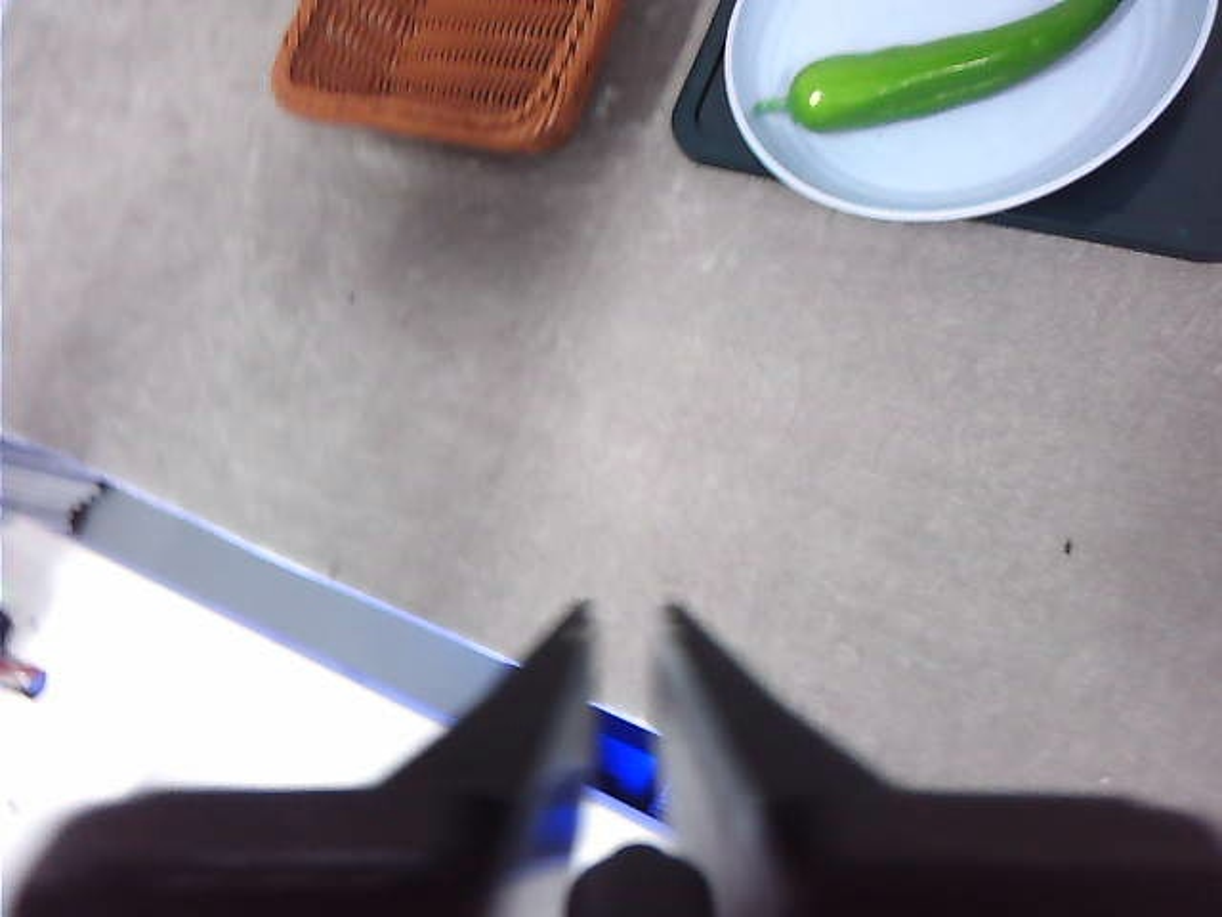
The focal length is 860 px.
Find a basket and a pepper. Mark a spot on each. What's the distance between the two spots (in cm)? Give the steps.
Basket: pixel (493, 75), depth ≈ 48.8 cm
Pepper: pixel (909, 81), depth ≈ 37.1 cm
Offset in the image plane ≈ 20.4 cm
Depth offset = 48.8 − 37.1 = 11.7 cm
Straight-line distance = √(offset in the image plane² + depth offset²) = √(20.4² + 11.7²) = 23.5 cm
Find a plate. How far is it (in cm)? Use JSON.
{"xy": [1003, 151], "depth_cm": 37.5}
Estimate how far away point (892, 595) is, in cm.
35.3
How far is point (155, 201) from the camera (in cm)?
58.8
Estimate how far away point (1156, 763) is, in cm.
30.7
